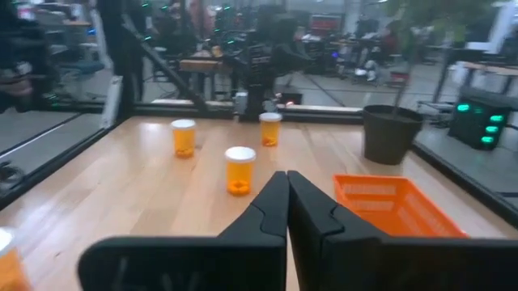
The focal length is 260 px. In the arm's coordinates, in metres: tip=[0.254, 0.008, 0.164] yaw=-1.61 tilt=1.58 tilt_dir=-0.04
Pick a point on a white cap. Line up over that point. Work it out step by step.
White cap: at (239, 154)
Where the gripper would land: below the picture
Offset right in the picture ≈ -0.035 m
Offset up in the picture ≈ 0.271 m
Picture right, in the arm's axes = (cos(yaw), sin(yaw)) = (cos(-1.61), sin(-1.61)) = (-0.039, -0.999)
Picture up, in the arm's axes = (-sin(yaw), cos(yaw)) = (0.999, -0.039)
Move = offset right × picture right + offset up × picture up = -0.035 × (-0.039, -0.999) + 0.271 × (0.999, -0.039) = (0.272, 0.024) m
New position = tip + move = (0.254, 0.008) + (0.272, 0.024) = (0.526, 0.032) m
Length of the move = √(0.272² + 0.024²) = 0.273 m
Lined up before the move (within 0.02 m)? 0.273 ≥ 0.02, so no
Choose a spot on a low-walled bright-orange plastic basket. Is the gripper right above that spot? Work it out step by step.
Low-walled bright-orange plastic basket: at (385, 199)
Where the gripper would land: below the picture
Offset right in the picture ≈ 0.177 m
Offset up in the picture ≈ 0.229 m
Picture right, in the arm's axes = (cos(yaw), sin(yaw)) = (cos(-1.61), sin(-1.61)) = (-0.039, -0.999)
Picture up, in the arm's axes = (-sin(yaw), cos(yaw)) = (0.999, -0.039)
Move = offset right × picture right + offset up × picture up = 0.177 × (-0.039, -0.999) + 0.229 × (0.999, -0.039) = (0.222, -0.186) m
New position = tip + move = (0.254, 0.008) + (0.222, -0.186) = (0.476, -0.178) m
Length of the move = √(0.222² + (-0.186)²) = 0.290 m
Lined up (within 0.02 m)? 0.290 ≥ 0.02, so no
